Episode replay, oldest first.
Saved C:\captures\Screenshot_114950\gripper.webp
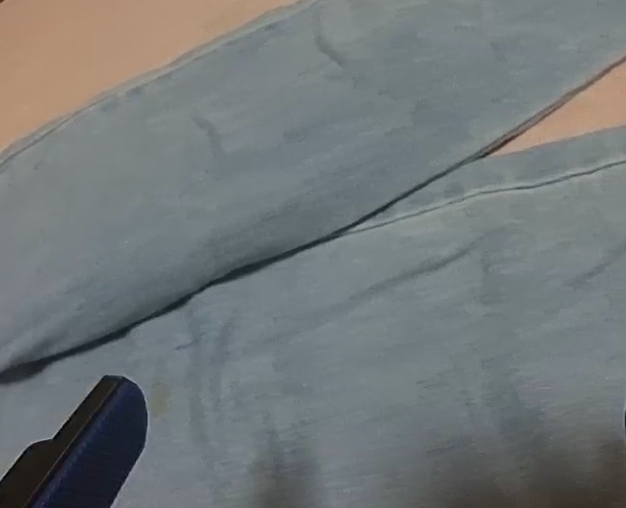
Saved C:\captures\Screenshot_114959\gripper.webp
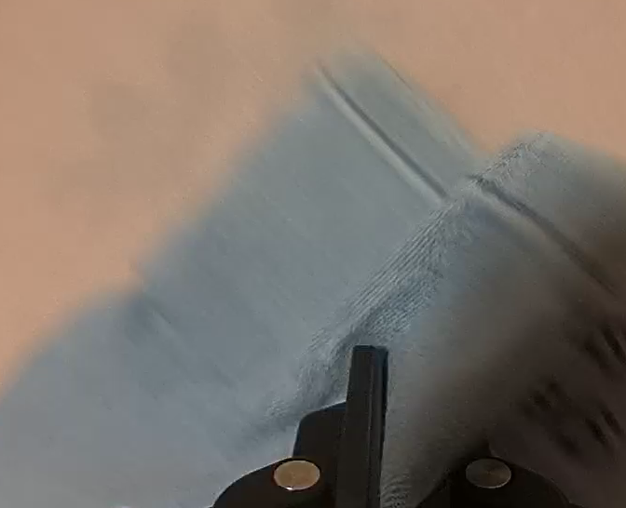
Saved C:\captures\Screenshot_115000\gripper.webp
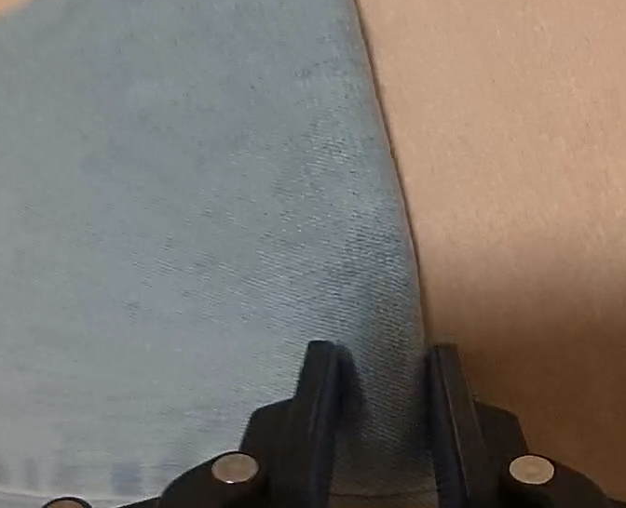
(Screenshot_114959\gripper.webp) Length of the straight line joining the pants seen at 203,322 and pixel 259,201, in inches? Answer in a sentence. Pixel 259,201 lies at a distance from the pants seen at 203,322 of about 1.9 in.
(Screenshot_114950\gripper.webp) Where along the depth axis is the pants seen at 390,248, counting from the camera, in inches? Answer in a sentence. From the lens, the pants seen at 390,248 are about 8.5 in away.
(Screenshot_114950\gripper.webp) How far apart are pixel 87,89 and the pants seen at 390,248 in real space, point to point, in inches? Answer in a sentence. A straight line from pixel 87,89 to the pants seen at 390,248 would be 10.6 in long.
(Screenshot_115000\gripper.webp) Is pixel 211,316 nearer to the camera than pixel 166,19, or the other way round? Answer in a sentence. Between pixel 166,19 and pixel 211,316, the one more in the foreground is pixel 211,316.
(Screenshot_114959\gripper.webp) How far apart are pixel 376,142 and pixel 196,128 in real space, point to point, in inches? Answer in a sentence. Measured in 3D, the distance from pixel 376,142 to pixel 196,128 is 3.6 in.
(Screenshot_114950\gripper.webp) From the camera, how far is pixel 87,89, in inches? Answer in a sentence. Relative to the camera, pixel 87,89 sits at a depth of 14.6 in.
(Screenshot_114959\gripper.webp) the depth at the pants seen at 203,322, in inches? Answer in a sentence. In camera coordinates, the pants seen at 203,322 have a depth of 8.0 in.
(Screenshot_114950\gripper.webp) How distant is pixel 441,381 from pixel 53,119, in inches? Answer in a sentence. Pixel 53,119 and pixel 441,381 sit about 12.5 in from each other.
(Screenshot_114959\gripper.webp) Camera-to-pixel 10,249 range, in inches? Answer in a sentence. The camera is separated from pixel 10,249 by 12.2 in.
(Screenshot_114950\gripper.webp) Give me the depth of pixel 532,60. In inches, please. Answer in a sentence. Pixel 532,60 sits 9.6 in from the camera.
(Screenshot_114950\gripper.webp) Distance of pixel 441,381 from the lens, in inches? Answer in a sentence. The picture puts pixel 441,381 at a depth of 7.3 in.
